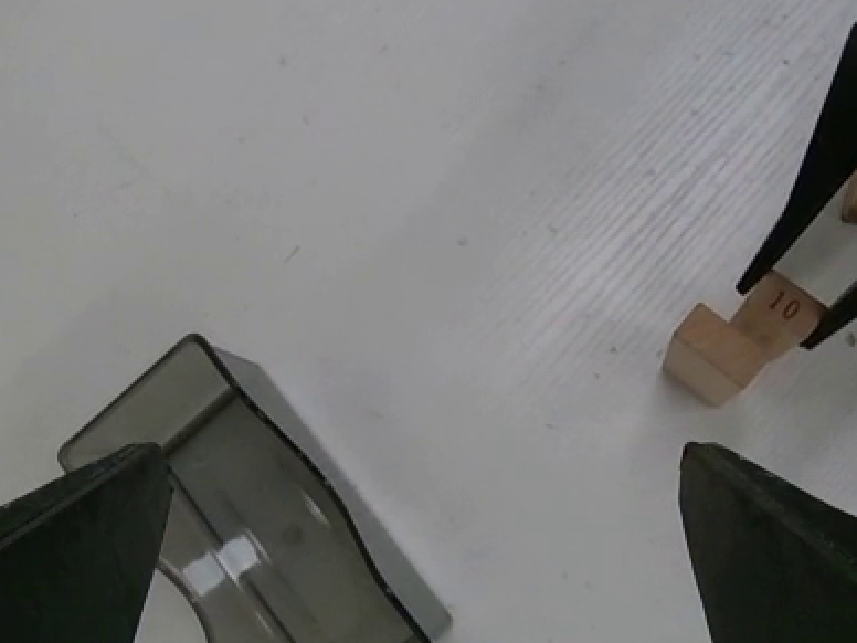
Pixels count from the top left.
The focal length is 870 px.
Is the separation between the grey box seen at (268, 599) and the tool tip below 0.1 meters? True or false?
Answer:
false
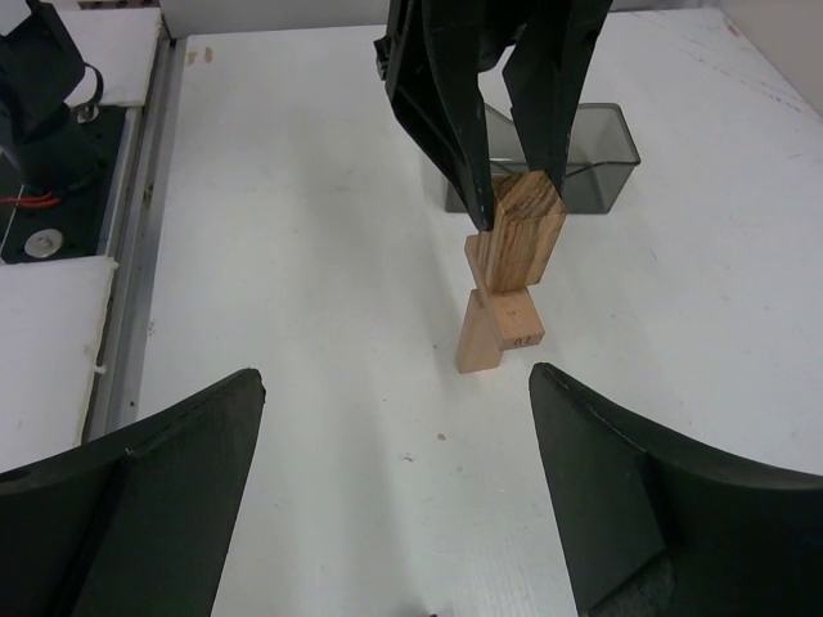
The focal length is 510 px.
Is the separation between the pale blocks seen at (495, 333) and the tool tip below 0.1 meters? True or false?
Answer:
false
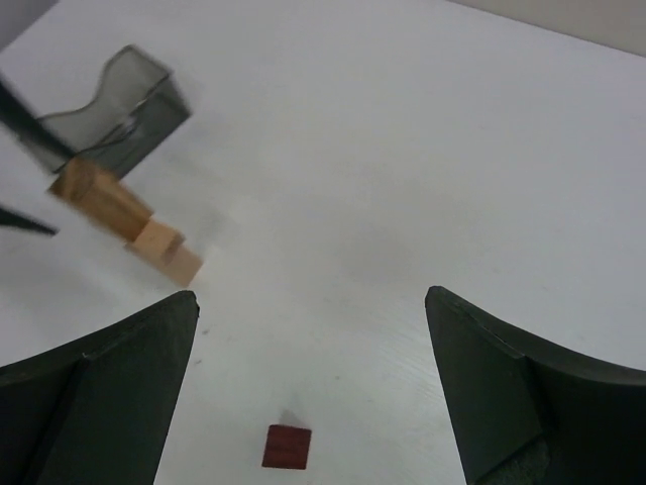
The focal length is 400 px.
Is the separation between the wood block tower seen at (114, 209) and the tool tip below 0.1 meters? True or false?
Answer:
false
